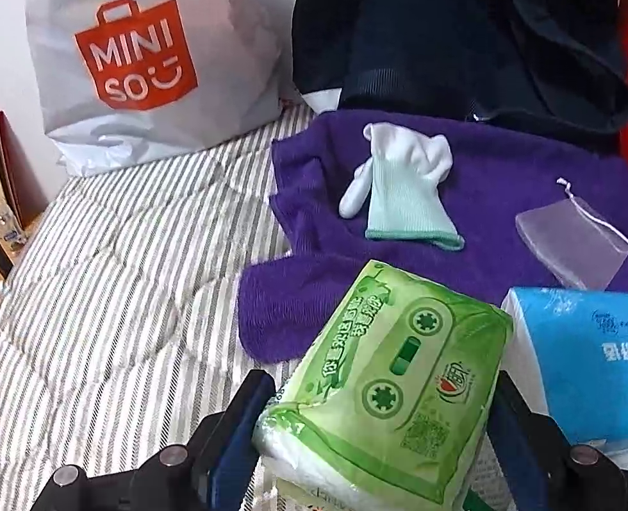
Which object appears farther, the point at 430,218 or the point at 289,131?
the point at 289,131

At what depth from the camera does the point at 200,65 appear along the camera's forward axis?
286mm

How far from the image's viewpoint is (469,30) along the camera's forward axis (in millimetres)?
347

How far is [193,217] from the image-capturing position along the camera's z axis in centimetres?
29.9

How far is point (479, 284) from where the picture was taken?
23.9 centimetres

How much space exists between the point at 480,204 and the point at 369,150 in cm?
10.6

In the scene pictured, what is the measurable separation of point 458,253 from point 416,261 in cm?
3.5

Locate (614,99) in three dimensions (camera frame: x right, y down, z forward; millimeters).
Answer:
(286, -162, 282)

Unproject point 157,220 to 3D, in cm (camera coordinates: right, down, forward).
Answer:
(-12.5, -2.8, 29.6)

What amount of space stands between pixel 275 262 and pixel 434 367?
0.121 meters

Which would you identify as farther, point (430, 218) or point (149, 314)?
point (430, 218)

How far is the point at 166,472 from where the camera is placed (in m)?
0.072

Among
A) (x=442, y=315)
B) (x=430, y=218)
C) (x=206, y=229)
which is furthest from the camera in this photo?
(x=206, y=229)

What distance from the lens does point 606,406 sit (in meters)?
0.126

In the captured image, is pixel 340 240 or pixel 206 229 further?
pixel 206 229

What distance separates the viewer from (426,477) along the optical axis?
8.1 cm

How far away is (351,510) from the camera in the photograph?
0.085m

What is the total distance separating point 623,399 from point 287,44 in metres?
0.435

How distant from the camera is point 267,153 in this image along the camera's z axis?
1.182ft

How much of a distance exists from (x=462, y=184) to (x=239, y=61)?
22.3 cm

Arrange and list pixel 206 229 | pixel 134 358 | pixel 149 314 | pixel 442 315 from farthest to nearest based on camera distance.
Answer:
pixel 206 229, pixel 149 314, pixel 134 358, pixel 442 315

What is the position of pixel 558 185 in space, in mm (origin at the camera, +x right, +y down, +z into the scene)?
(234, -72, 325)

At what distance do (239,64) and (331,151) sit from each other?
0.390ft
